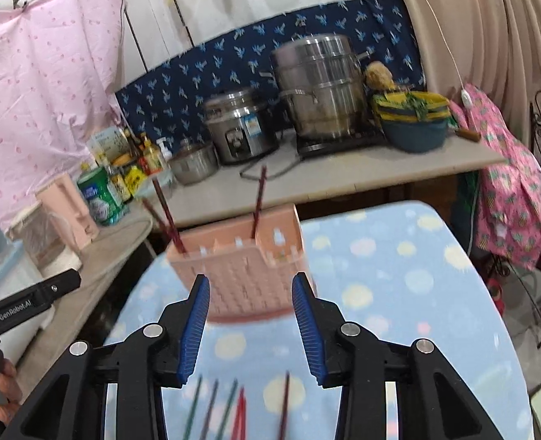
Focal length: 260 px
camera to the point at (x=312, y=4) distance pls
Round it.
85 centimetres

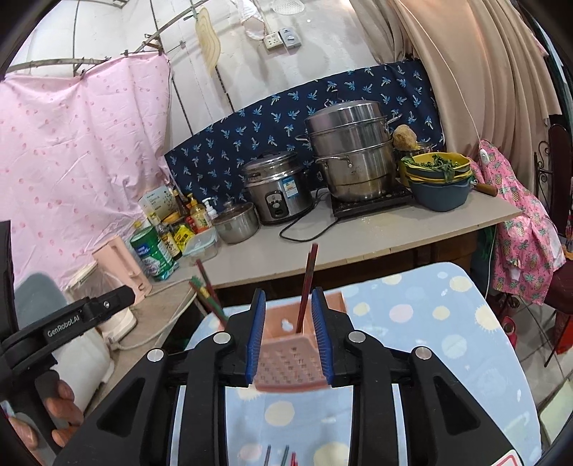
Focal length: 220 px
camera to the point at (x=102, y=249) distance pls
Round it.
54 centimetres

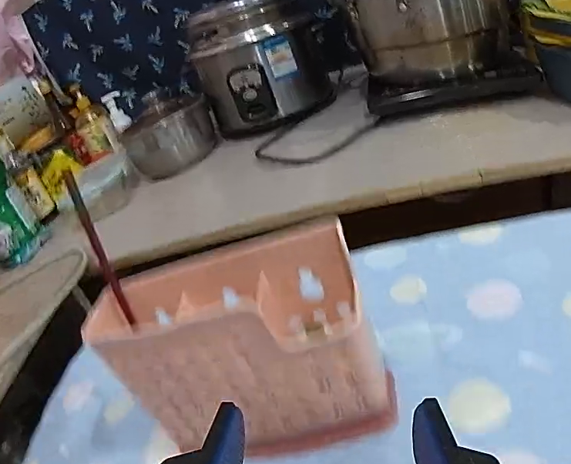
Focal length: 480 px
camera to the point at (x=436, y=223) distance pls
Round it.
62 centimetres

